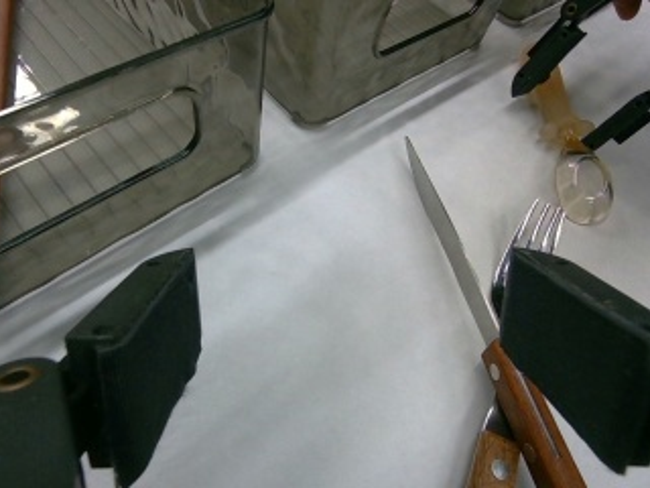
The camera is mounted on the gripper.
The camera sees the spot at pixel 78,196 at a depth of 17.7 cm.
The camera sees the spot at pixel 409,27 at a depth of 27.5 cm.
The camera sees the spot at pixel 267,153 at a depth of 20.8 cm.
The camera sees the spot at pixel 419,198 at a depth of 21.1 cm.
